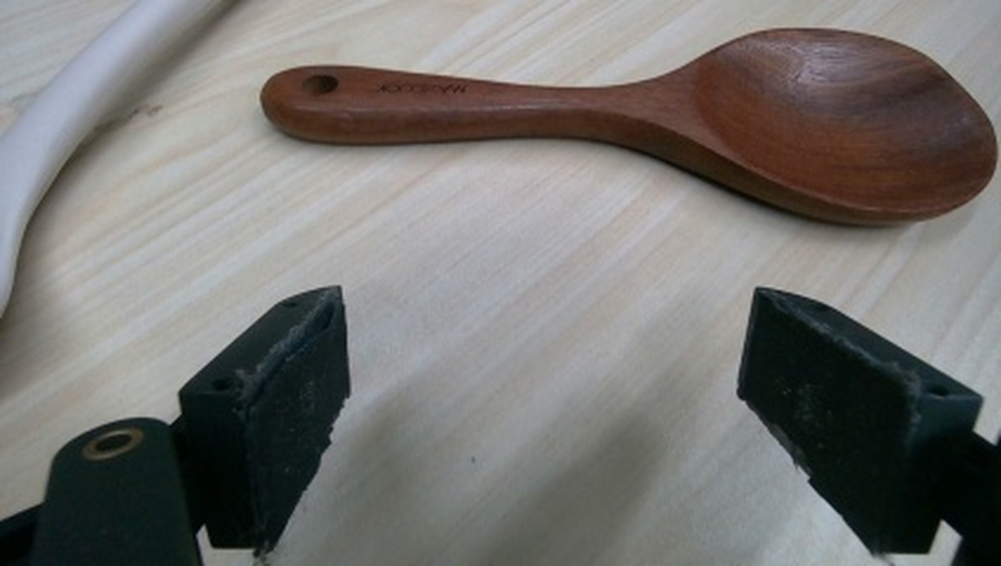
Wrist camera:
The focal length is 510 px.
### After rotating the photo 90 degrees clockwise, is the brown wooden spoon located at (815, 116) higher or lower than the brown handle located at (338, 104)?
Lower

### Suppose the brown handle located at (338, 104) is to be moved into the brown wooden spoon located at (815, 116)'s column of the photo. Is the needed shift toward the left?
No

